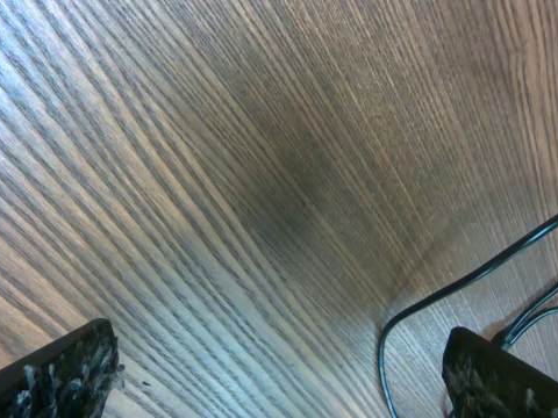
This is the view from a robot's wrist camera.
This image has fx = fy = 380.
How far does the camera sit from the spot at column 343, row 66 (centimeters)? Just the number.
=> 13.3
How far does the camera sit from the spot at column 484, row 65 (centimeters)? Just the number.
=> 14.2
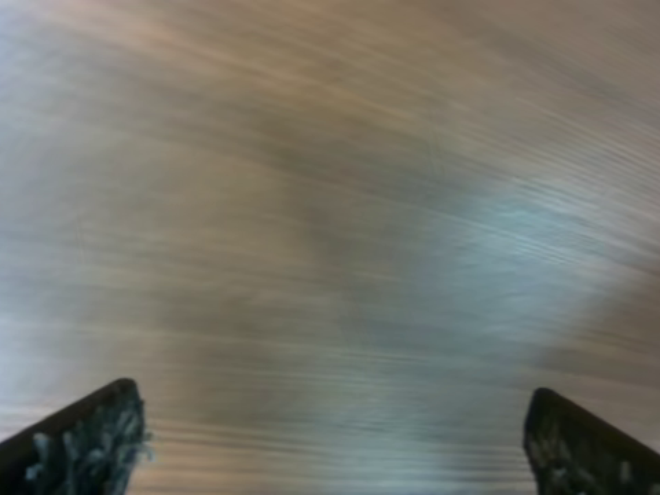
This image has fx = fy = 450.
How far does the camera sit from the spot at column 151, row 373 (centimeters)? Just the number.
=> 16.4
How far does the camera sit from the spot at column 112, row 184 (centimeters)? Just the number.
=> 14.2
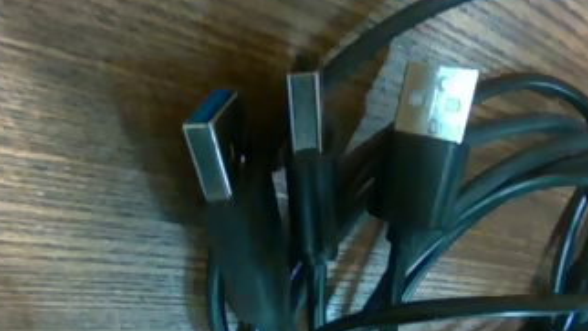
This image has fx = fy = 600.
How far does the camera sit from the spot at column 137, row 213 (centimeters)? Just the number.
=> 9.7
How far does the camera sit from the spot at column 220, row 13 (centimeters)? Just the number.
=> 9.0
